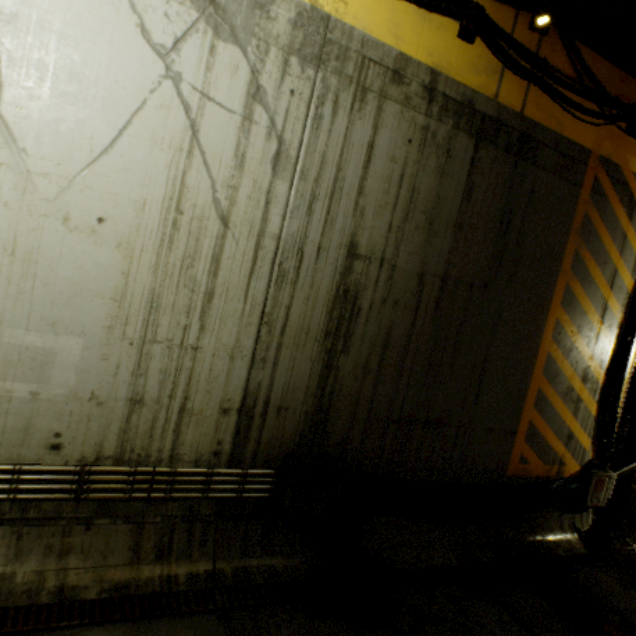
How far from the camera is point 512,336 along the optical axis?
19.0 ft

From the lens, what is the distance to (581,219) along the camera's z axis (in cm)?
596

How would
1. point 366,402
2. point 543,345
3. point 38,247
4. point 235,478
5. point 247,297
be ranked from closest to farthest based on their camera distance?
point 38,247 < point 247,297 < point 235,478 < point 366,402 < point 543,345

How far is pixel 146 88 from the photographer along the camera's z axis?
3.49 metres

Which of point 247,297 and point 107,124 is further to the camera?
point 247,297

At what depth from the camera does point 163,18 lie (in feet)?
11.3

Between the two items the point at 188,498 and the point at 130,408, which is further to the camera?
the point at 188,498

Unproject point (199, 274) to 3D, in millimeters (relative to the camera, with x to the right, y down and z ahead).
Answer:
(-1069, -393, 3954)

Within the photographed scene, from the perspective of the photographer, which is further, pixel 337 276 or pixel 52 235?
pixel 337 276

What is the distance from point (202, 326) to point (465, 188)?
3.29 m

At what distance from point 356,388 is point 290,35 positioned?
3.53 metres

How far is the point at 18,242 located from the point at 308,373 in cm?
280

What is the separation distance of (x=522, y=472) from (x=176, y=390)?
4944 millimetres

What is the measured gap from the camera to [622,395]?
706 centimetres

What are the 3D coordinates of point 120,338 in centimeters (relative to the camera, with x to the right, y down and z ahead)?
(-170, 17, 377)

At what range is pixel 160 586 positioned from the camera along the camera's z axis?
3981mm

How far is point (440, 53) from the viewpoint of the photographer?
15.1ft

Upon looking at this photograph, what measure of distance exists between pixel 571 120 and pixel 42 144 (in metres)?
5.85

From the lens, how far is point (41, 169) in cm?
329

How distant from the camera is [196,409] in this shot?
4.18 m

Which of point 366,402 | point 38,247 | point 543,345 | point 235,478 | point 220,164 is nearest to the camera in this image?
point 38,247

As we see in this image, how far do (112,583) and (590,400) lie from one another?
6.53 m

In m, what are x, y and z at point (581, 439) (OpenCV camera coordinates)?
(3.87, 1.77, 6.80)
